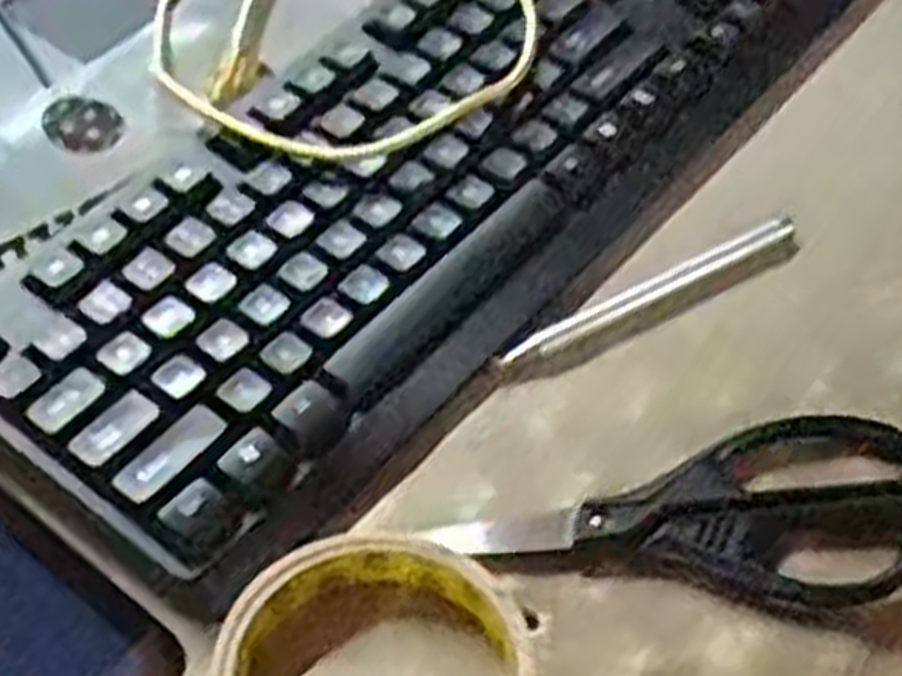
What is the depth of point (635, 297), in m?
0.42
